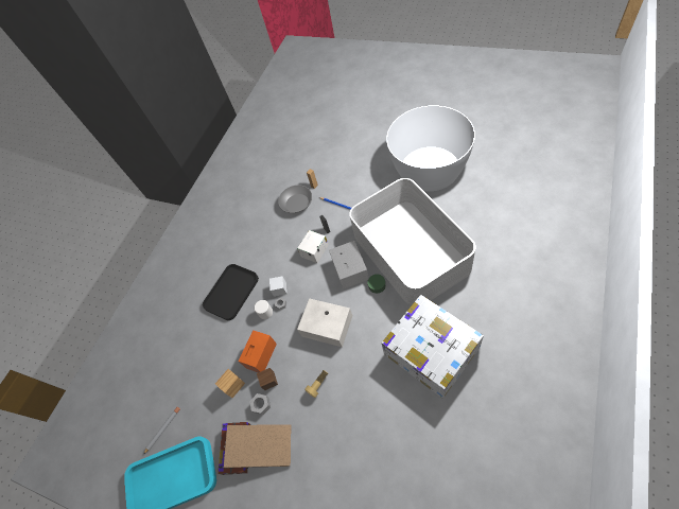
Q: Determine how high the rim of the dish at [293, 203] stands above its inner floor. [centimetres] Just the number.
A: 2.3
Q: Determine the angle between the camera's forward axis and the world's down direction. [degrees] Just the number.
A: 33
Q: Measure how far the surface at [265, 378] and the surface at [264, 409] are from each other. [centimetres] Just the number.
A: 6.7
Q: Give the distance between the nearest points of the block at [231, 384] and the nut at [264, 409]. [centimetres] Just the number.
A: 4.6
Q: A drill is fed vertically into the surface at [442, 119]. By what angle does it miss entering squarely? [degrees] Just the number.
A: 80
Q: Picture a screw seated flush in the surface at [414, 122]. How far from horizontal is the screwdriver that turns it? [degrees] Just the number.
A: 10
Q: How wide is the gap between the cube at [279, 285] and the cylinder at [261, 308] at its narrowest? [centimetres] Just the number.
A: 2.9
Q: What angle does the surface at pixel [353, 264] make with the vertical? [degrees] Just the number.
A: 89
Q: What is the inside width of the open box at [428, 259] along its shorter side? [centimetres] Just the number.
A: 18.2
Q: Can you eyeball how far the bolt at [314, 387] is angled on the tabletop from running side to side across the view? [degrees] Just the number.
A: 54
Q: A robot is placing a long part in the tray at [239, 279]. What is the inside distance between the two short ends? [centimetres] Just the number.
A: 13.9
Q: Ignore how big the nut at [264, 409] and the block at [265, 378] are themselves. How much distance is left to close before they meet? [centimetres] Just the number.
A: 1.3
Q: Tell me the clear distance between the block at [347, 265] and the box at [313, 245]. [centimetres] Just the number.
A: 3.1
